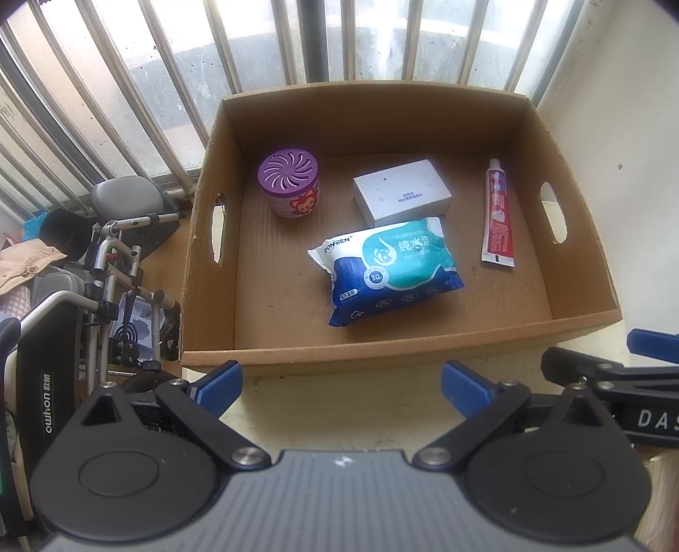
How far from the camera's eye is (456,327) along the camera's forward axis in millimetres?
292

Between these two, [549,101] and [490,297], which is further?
[549,101]

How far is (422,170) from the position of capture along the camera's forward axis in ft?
1.026

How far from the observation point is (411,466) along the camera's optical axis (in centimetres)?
5.8

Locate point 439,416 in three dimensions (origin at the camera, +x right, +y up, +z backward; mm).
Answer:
(88, -122, -262)

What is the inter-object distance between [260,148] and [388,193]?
0.165m

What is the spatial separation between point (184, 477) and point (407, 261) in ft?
0.754

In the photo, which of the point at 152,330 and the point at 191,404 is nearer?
the point at 191,404

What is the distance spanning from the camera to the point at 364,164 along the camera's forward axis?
1.181 feet

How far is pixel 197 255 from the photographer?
0.217 metres

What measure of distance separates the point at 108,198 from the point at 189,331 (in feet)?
2.048

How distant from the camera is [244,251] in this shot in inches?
12.71

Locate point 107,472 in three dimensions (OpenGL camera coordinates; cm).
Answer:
(-5.1, -4.1, -4.4)

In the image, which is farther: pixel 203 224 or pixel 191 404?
pixel 203 224

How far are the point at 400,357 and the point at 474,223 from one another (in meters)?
0.211

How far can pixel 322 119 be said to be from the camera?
314 mm

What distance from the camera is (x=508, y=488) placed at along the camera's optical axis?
1.77 inches

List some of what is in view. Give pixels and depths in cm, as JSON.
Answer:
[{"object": "white carton", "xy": [401, 195], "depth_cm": 30.1}, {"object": "folded wheelchair", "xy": [106, 272], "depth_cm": 48.1}, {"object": "red toothpaste tube", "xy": [498, 217], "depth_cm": 31.9}, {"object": "purple-lidded air-freshener jar", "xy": [291, 183], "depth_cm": 29.1}, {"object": "cardboard box", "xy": [425, 353], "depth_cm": 18.6}]
